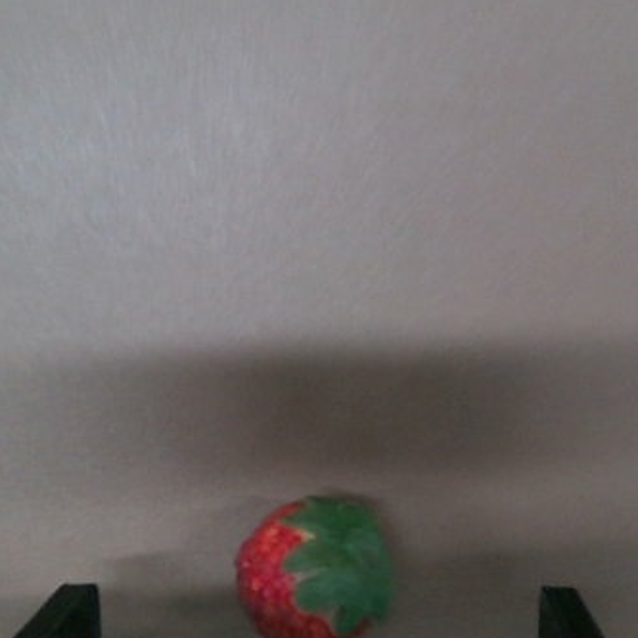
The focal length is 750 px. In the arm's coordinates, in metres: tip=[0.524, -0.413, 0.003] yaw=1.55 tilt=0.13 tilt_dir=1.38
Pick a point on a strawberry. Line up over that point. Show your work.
Strawberry: pixel (313, 571)
Spot straight below the gripper: (321, 603)
Gap right in the picture ≈ -0.001 m
Gap up in the picture ≈ 0.007 m
Picture right, in the arm's axes = (cos(yaw), sin(yaw)) = (cos(1.55), sin(1.55)) = (0.021, 1.000)
Picture up, in the arm's axes = (-sin(yaw), cos(yaw)) = (-1.000, 0.021)
Move = gap right × picture right + gap up × picture up = -0.001 × (0.021, 1.000) + 0.007 × (-1.000, 0.021) = (-0.007, -0.001) m
Goal = tip + move = (0.524, -0.413) + (-0.007, -0.001) = (0.517, -0.414) m
Distance to move = √((-0.007)² + (-0.001)²) = 0.007 m
Lined up to begin with (within 0.02 m)? 0.007 < 0.02, so yes
